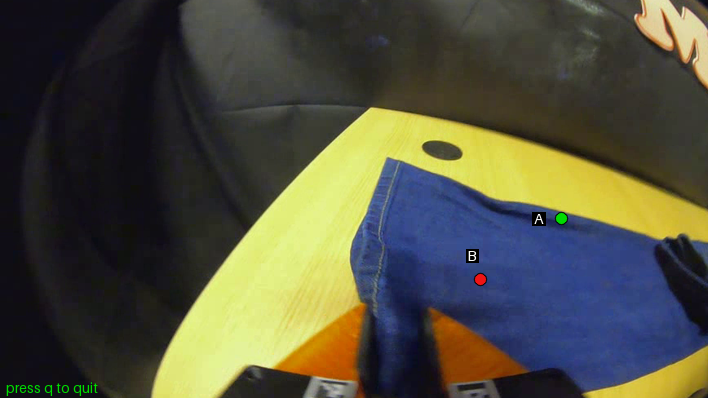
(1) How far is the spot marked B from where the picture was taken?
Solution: 15.1 cm
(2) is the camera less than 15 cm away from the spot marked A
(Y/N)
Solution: N
